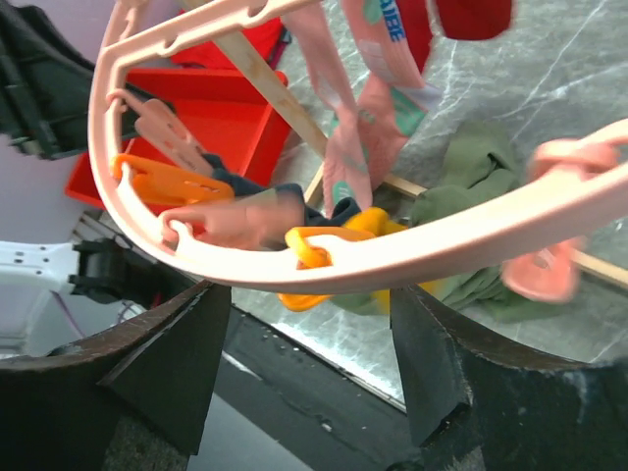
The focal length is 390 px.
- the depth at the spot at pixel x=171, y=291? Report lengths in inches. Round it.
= 26
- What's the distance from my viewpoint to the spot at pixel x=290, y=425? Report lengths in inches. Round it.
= 20
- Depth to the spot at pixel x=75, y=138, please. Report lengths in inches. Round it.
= 10
